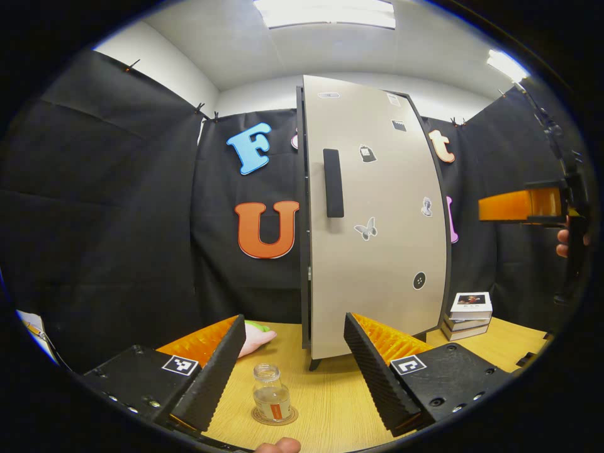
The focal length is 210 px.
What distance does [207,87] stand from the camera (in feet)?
4.498

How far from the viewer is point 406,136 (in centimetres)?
41.7

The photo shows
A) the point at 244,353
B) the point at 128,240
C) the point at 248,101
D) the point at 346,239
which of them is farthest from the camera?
the point at 248,101

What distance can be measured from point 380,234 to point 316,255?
13.5 centimetres

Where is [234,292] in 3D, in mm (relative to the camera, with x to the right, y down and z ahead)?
(-316, 353, 870)

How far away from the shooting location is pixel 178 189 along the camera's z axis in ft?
2.677

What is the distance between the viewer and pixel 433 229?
1.311ft

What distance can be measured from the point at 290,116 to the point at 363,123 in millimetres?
830

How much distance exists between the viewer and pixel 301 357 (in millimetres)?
490

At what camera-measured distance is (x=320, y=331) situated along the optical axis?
33.0 cm

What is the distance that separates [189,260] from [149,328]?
42.9 centimetres

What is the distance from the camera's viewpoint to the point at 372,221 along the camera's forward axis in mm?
372

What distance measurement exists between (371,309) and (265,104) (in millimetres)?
1832

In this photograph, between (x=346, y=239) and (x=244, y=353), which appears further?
(x=244, y=353)

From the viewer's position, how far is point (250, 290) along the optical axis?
0.864 meters

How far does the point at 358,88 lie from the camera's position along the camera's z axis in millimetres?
414

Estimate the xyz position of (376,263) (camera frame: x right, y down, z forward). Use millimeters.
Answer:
(144, 82, 364)

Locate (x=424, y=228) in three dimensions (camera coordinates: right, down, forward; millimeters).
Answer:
(275, 5, 394)

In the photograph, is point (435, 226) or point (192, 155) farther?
point (192, 155)

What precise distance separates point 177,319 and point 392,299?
0.897m

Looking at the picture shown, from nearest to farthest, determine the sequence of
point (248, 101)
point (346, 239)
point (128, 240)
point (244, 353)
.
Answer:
point (346, 239) → point (244, 353) → point (128, 240) → point (248, 101)

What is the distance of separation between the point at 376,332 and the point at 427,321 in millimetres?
412
